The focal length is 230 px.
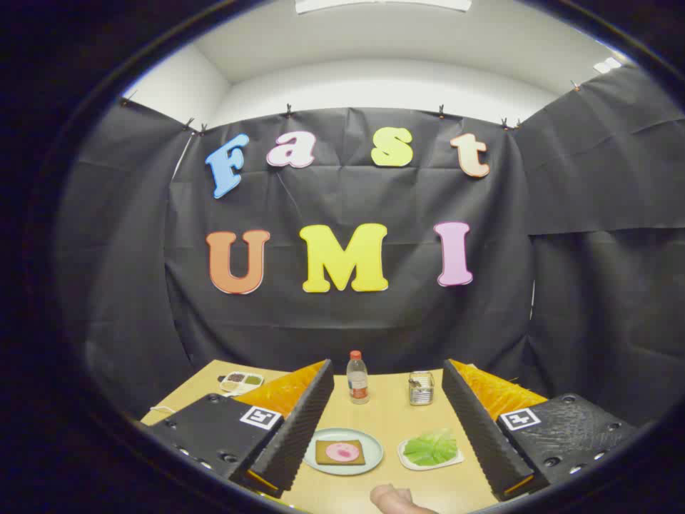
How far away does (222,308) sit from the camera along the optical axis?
3.067ft

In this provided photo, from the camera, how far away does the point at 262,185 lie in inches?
37.70

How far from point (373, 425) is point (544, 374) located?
81.5 centimetres

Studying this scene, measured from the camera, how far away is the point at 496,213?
2.768 ft

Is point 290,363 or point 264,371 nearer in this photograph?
point 264,371

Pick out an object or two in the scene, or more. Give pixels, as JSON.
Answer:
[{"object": "leafy greens", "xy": [431, 447]}]

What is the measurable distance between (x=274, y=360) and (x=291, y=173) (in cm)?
96.2

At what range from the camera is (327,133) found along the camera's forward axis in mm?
938

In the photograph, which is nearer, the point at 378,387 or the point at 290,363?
the point at 378,387

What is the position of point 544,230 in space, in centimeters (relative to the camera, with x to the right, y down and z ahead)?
(85.9, -14.1, 70.7)

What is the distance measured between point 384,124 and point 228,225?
89.5 cm

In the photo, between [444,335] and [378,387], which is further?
[444,335]

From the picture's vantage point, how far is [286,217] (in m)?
0.952

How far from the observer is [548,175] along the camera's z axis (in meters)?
0.635

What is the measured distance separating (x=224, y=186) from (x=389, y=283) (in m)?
0.931

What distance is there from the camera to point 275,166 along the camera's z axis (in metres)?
0.953

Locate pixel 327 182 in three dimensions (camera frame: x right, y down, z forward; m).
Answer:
(-0.074, -0.362, 0.937)

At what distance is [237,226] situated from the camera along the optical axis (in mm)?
958
